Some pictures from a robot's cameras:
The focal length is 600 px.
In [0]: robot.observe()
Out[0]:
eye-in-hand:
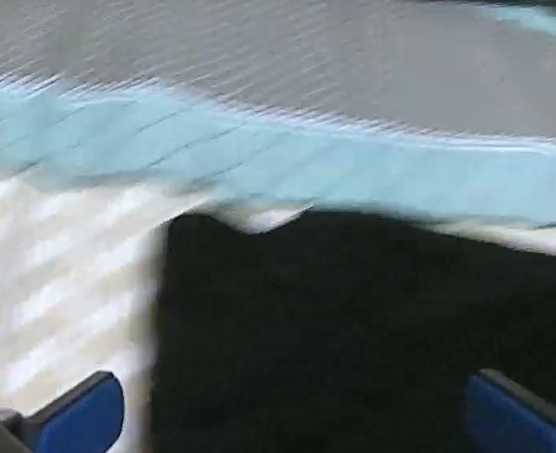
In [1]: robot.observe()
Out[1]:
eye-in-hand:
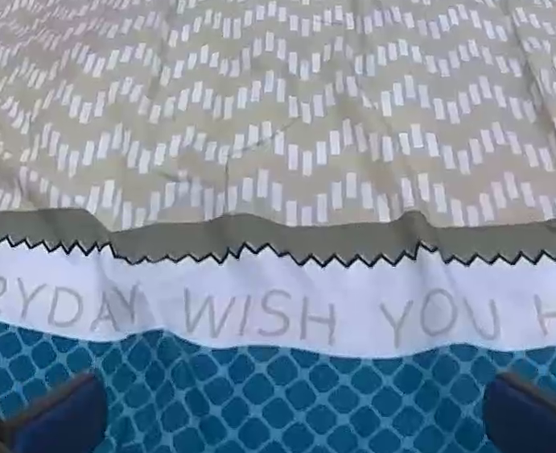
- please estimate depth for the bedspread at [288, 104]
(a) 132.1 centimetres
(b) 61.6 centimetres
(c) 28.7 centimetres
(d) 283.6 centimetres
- c
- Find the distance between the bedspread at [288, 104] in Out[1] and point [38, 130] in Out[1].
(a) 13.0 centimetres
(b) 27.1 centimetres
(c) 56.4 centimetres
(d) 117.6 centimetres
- a
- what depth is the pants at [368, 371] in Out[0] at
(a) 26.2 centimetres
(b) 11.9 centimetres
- a
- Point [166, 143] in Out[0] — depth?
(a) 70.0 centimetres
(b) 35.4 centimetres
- b
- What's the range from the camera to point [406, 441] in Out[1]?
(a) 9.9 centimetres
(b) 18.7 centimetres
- b
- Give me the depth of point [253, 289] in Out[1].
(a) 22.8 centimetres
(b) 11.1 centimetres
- a
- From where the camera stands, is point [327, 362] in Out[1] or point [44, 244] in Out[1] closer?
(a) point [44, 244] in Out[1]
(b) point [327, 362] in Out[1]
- b
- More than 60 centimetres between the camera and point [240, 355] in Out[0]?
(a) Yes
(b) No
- b
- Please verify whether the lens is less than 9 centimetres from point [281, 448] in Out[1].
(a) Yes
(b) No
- b
